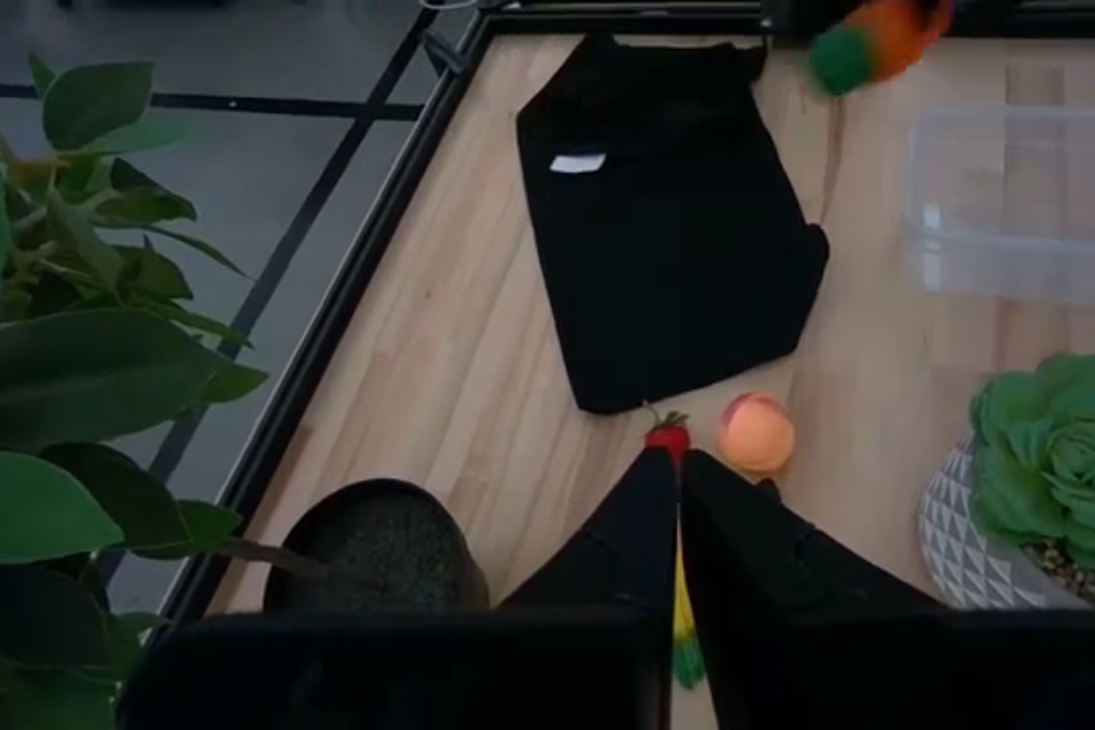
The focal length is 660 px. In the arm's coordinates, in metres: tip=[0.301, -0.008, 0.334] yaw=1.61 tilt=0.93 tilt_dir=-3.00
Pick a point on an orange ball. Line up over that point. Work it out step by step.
Orange ball: pixel (757, 428)
Going straight down, the gripper lands at: (720, 709)
Error right in the picture ~ 0.038 m
Error up in the picture ~ 0.157 m
Picture right, in the arm's axes = (cos(yaw), sin(yaw)) = (cos(1.61), sin(1.61)) = (-0.039, 0.999)
Picture up, in the arm's axes = (-sin(yaw), cos(yaw)) = (-0.999, -0.039)
Move = error right * picture right + error up * picture up = 0.038 * (-0.039, 0.999) + 0.157 * (-0.999, -0.039) = (-0.158, 0.032) m
Goal = tip + move = (0.301, -0.008) + (-0.158, 0.032) = (0.143, 0.024) m
Distance to move = sqrt((-0.158)**2 + 0.032**2) = 0.161 m
Already lined up (within 0.02 m)? 0.161 >= 0.02, so no
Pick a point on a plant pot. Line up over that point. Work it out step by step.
Plant pot: pixel (378, 530)
Going straight down, the gripper lands at: (720, 709)
Error right in the picture ~ -0.197 m
Error up in the picture ~ 0.092 m
Picture right, in the arm's axes = (cos(yaw), sin(yaw)) = (cos(1.61), sin(1.61)) = (-0.039, 0.999)
Picture up, in the arm's axes = (-sin(yaw), cos(yaw)) = (-0.999, -0.039)
Move = error right * picture right + error up * picture up = -0.197 * (-0.039, 0.999) + 0.092 * (-0.999, -0.039) = (-0.084, -0.200) m
Goal = tip + move = (0.301, -0.008) + (-0.084, -0.200) = (0.217, -0.208) m
Distance to move = sqrt((-0.084)**2 + (-0.200)**2) = 0.217 m
Already lined up (within 0.02 m)? 0.217 >= 0.02, so no
